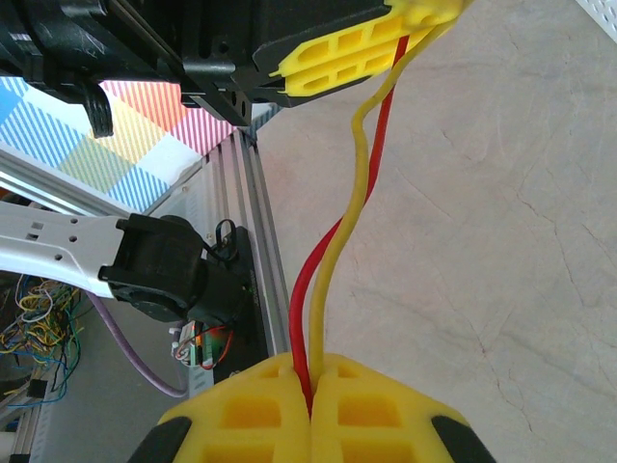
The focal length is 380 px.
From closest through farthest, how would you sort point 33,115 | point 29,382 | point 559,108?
1. point 559,108
2. point 33,115
3. point 29,382

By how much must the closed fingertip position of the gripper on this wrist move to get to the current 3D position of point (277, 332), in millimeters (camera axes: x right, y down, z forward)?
(-28, 65, 288)

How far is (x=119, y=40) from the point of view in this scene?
0.09 m

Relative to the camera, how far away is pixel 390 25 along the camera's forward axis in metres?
0.11

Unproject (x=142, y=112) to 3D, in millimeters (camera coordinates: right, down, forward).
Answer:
(-246, -183, 573)

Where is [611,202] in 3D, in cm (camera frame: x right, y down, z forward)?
(20.4, -2.0, 24.8)

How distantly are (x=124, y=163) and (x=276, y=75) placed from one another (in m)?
0.60

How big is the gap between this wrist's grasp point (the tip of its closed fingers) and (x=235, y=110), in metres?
0.10

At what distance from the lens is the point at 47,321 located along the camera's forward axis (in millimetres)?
641

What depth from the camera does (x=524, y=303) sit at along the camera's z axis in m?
0.26

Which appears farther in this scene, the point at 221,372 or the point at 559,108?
the point at 221,372

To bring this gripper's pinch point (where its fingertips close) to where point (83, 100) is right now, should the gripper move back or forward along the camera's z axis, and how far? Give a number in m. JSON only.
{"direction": "forward", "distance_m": 0.040}

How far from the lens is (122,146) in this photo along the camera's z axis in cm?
60.8

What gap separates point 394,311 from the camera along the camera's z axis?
0.31 metres

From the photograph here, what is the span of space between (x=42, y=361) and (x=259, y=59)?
2.501 feet

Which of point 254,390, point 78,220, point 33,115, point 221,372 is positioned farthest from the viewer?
point 33,115

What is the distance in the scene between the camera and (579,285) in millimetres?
239

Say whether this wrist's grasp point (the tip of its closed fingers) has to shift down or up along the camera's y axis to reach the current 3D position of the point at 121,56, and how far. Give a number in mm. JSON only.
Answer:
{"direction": "up", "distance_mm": 82}

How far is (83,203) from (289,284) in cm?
44.9

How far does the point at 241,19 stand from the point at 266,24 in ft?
0.03

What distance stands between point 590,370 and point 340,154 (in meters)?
0.31

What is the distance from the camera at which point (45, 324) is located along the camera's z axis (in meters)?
0.64

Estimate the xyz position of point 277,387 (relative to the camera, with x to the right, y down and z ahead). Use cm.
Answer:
(-0.5, 3.0, 7.4)

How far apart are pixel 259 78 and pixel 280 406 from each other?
0.09 meters

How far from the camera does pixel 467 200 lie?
314 millimetres

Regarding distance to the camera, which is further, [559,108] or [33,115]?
[33,115]

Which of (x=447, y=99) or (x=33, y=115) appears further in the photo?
(x=33, y=115)
